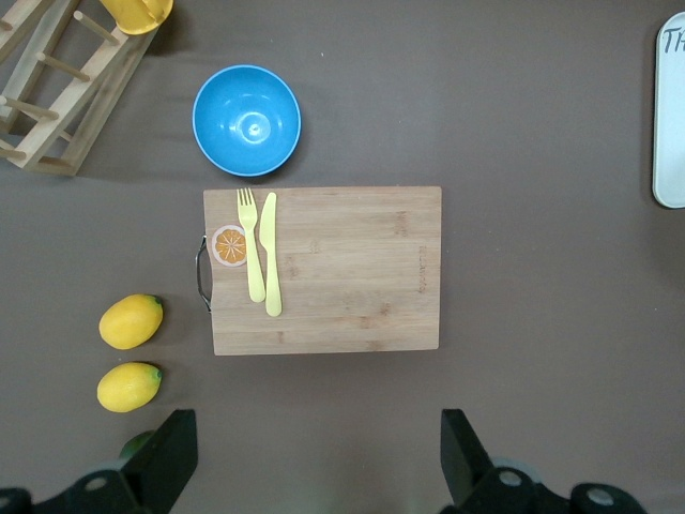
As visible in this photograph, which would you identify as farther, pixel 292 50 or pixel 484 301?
pixel 484 301

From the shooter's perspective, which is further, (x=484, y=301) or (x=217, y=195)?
(x=484, y=301)

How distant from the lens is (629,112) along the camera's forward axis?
0.59 metres

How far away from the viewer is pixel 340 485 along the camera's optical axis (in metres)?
0.65

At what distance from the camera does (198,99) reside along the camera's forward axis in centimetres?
50.6

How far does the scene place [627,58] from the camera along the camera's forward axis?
575 mm

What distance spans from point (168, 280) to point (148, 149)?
18.3 centimetres

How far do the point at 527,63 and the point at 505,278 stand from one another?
0.30m

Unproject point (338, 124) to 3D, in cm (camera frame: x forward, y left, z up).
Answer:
(57.1, 1.0, 18.9)

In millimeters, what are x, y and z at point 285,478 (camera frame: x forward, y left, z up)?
(644, 95, -338)

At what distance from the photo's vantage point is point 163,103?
0.56m

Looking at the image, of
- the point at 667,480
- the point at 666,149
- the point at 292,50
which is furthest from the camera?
the point at 667,480

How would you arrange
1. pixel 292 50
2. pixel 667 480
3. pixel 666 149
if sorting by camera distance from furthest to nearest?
pixel 667 480 > pixel 666 149 > pixel 292 50

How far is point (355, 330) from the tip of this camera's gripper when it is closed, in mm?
438

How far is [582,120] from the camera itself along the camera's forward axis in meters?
0.58

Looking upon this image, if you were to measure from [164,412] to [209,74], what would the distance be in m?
0.49

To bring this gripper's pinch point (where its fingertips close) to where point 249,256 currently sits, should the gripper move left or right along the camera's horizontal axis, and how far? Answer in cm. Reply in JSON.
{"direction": "left", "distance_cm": 12.2}

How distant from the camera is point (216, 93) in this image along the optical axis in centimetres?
52.2

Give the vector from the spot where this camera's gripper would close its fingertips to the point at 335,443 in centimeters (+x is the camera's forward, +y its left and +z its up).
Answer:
(47.4, 0.6, -21.9)

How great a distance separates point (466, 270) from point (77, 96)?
1.795ft

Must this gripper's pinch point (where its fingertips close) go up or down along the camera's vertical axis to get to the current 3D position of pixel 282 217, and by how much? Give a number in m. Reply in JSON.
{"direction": "up", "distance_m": 0.122}

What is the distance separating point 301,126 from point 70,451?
1.937 feet

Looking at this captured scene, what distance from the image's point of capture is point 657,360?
642 millimetres

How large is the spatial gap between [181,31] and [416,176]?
369mm

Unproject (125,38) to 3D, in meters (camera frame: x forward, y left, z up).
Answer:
(0.494, 0.265, 0.269)

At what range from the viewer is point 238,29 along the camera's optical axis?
0.55m

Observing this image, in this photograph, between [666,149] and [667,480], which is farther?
[667,480]
